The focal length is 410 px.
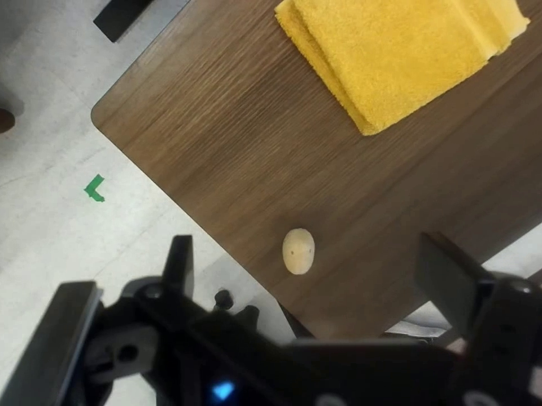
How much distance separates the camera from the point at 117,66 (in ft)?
3.49

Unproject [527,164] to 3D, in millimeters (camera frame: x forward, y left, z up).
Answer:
(474, -278, 42)

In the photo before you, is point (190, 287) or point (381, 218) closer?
point (190, 287)

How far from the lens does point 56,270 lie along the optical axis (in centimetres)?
125.5

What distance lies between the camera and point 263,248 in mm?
505

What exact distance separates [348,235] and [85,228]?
0.96 m

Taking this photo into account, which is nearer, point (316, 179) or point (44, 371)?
point (44, 371)

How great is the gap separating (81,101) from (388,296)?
3.126 ft

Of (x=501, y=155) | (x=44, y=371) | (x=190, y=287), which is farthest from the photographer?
(x=501, y=155)

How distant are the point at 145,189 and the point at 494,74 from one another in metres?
0.95

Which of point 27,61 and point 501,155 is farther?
point 27,61

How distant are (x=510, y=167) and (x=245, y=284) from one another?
3.018ft

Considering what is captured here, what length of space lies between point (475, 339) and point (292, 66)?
38.3cm

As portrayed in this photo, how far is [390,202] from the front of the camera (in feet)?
1.60

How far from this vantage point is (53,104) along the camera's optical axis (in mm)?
1090

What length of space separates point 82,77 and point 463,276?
1148 mm

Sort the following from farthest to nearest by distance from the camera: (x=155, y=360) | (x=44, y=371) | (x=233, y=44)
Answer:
1. (x=233, y=44)
2. (x=155, y=360)
3. (x=44, y=371)

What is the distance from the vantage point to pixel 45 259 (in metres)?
1.24

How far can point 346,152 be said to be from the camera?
0.47 m

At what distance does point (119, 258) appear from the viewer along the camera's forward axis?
1.25 meters

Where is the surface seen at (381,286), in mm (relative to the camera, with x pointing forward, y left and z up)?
(525, -136, -104)

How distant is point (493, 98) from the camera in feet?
1.48

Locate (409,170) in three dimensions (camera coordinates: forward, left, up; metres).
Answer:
(0.475, -0.153, 0.037)
